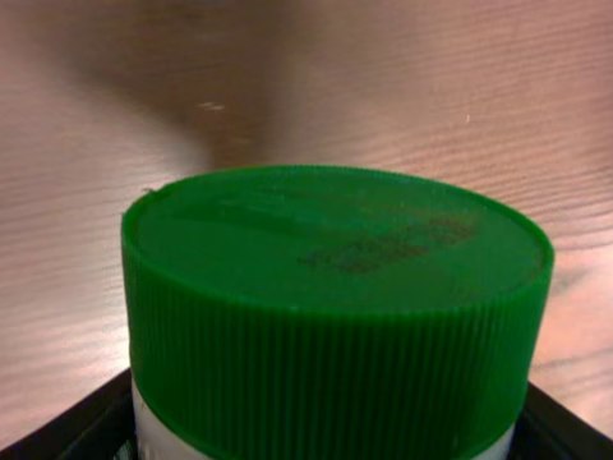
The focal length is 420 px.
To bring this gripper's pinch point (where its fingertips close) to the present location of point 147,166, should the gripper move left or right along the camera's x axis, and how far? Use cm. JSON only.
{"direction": "left", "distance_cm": 6.7}

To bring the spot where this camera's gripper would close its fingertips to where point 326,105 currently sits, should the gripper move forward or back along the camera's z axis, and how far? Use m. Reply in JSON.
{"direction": "forward", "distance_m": 0.091}

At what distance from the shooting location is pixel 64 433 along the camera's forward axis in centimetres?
6.1

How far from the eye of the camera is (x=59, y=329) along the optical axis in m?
0.187

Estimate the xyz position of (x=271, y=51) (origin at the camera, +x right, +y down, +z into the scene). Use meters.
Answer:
(-0.015, -0.075, 0.173)

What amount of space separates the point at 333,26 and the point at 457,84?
0.067 metres

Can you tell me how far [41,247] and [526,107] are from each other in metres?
0.238

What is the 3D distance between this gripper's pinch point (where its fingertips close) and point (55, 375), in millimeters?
156

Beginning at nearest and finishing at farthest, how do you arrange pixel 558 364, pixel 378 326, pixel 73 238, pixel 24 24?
1. pixel 378 326
2. pixel 24 24
3. pixel 73 238
4. pixel 558 364

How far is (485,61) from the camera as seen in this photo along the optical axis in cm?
19.8

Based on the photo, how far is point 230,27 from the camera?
167 mm

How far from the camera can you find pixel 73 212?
174 millimetres

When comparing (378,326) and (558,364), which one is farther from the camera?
(558,364)

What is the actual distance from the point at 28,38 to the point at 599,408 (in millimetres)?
399

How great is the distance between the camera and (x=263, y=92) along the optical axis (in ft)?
0.583

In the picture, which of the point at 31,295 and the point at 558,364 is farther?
the point at 558,364

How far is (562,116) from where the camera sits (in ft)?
0.710

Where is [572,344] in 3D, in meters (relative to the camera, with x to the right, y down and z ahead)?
(0.175, 0.075, 0.269)

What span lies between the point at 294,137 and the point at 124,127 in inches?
2.79

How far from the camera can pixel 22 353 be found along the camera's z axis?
0.610 ft

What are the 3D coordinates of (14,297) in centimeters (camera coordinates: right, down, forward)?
(-12.6, 2.9, 17.8)

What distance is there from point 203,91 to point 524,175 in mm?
170

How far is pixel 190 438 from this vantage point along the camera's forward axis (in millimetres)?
62

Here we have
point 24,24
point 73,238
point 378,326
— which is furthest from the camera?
point 73,238

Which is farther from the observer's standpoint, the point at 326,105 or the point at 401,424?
the point at 326,105

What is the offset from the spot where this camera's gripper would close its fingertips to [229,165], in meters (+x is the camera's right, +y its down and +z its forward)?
(-0.034, -0.062, 0.088)

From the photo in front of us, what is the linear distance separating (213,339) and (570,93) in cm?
23.4
